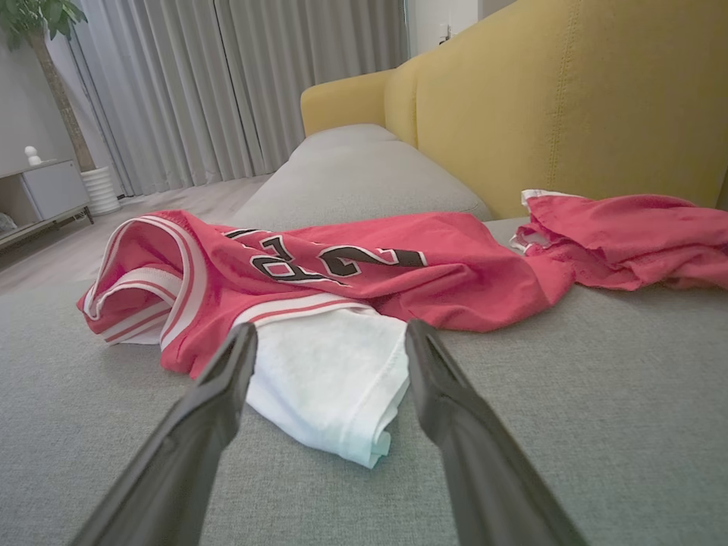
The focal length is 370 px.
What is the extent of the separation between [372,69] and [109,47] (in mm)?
2421

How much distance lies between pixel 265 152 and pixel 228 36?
1.022 meters

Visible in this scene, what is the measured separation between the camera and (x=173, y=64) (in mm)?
3389

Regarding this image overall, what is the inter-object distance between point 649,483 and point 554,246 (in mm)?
233

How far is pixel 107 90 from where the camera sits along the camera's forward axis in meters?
3.414

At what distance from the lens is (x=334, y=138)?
6.792 ft

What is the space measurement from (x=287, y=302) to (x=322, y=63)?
3784 mm

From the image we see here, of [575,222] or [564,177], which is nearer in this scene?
[575,222]

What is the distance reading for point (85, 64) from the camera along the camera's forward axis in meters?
3.315

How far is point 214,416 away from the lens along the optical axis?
0.073 meters

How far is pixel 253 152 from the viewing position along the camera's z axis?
147.24 inches

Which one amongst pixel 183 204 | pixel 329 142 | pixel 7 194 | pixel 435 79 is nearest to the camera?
pixel 435 79

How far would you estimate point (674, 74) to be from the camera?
22.31 inches

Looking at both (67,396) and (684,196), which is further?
(684,196)

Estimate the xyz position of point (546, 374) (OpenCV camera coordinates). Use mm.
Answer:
(110, 62, 232)

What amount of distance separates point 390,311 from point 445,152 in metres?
1.029

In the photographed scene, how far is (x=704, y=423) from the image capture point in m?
0.194

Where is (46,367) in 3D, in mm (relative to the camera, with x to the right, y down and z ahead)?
(-272, 80, 285)

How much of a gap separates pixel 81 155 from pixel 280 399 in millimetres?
3774

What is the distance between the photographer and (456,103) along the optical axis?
103.8cm

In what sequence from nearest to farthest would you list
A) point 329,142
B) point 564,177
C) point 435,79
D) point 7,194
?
point 564,177 → point 435,79 → point 329,142 → point 7,194

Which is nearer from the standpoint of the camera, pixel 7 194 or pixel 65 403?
pixel 65 403

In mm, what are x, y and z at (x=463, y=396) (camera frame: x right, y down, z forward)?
(21, 27, 80)
